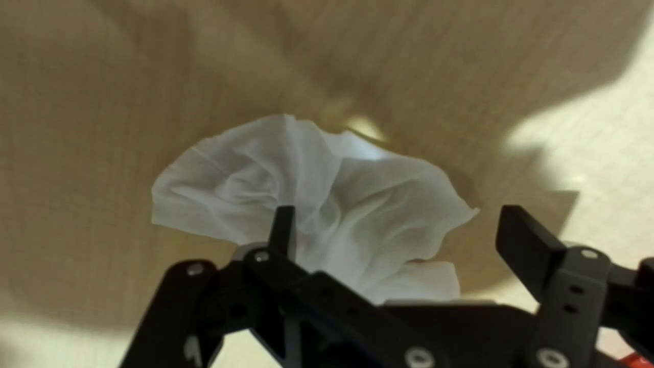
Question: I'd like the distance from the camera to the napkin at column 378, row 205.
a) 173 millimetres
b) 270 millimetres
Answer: a

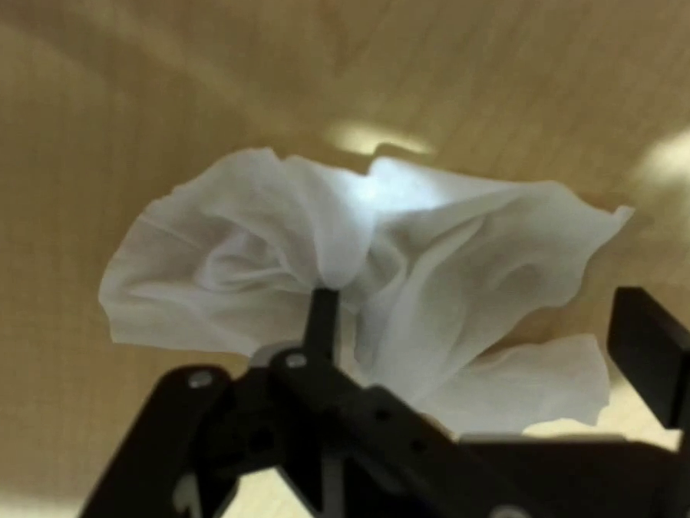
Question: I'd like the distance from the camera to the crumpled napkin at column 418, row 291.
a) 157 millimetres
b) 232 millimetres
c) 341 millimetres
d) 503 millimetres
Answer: a

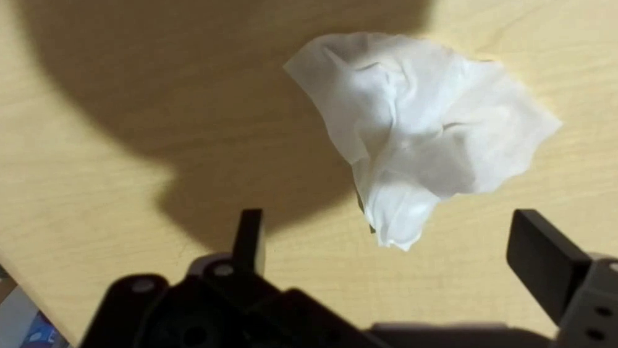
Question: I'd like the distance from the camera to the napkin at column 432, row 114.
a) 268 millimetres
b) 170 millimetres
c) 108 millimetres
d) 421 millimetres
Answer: a

